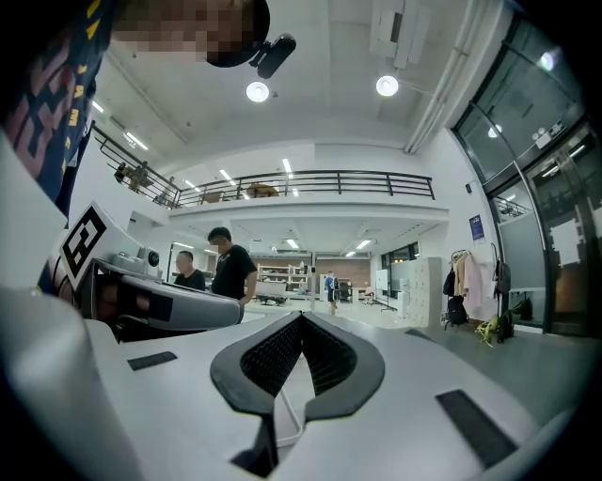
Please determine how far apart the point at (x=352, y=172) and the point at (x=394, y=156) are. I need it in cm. 165.5 centimeters
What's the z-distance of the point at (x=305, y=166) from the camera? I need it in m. 4.821 meters
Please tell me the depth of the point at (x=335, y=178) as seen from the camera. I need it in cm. 326.2 centimeters
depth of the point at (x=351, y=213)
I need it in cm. 280.5 centimeters
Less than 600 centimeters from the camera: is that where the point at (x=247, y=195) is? yes
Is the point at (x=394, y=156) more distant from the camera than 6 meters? no
